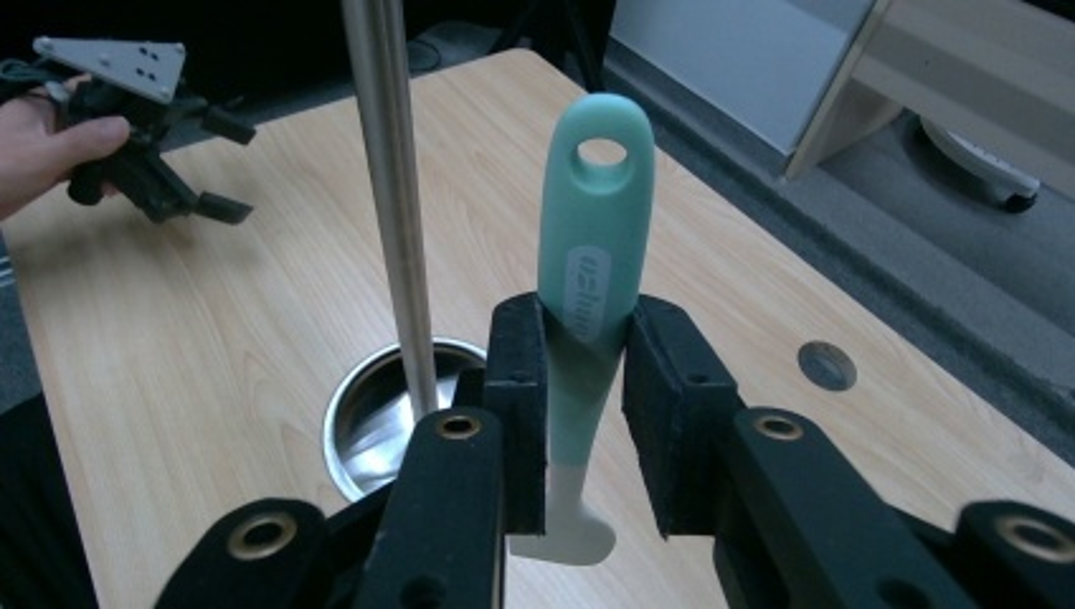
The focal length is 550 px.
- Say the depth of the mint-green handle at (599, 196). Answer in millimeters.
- about 85 mm
